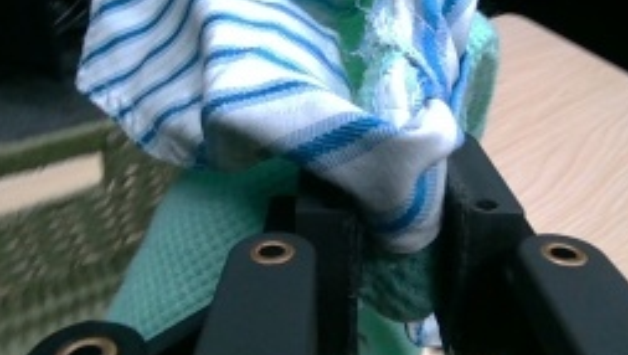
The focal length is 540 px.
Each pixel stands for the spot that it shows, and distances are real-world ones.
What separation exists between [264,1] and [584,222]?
0.450 meters

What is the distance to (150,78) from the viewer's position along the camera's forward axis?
0.108 metres

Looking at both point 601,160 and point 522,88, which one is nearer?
point 601,160

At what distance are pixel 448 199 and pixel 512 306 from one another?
18mm

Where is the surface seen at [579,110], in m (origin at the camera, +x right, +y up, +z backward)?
(0.302, 0.076, -0.594)

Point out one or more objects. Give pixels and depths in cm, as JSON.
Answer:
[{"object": "teal cloth", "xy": [187, 259], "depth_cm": 9.5}]

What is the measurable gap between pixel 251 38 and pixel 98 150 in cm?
27.5

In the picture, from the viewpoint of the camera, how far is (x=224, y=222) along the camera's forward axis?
3.83 inches

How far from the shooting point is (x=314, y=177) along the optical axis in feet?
0.287

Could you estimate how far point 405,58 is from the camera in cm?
8.0

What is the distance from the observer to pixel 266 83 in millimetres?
83

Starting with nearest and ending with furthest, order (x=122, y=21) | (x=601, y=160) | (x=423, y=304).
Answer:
(x=423, y=304) < (x=122, y=21) < (x=601, y=160)

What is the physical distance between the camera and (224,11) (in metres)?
0.091

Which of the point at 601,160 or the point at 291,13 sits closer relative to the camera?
the point at 291,13

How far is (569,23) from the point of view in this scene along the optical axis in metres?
1.334

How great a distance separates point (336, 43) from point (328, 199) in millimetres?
34

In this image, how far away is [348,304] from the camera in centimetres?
8.1

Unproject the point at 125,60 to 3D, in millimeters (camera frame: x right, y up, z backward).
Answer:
(-39, 25, -112)
